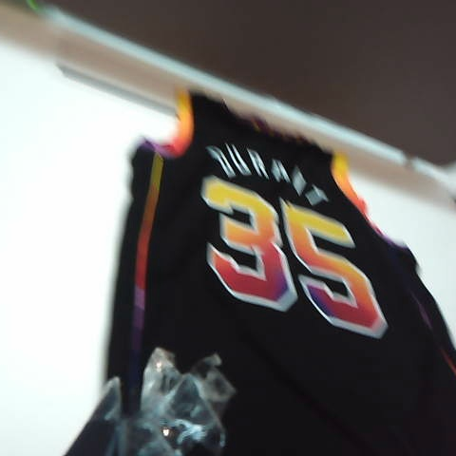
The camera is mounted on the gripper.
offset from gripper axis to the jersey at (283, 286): 4.9 inches to the right; 7.2 inches down
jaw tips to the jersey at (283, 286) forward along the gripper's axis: 11.4 inches
